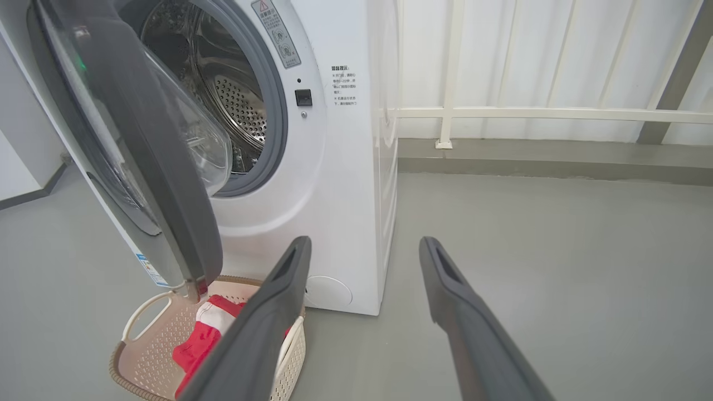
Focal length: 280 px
pixel (585, 141) distance from lens:
114 cm
pixel (636, 291) camera distance:
60 cm
lens-to-pixel (471, 233) distance:
82 cm
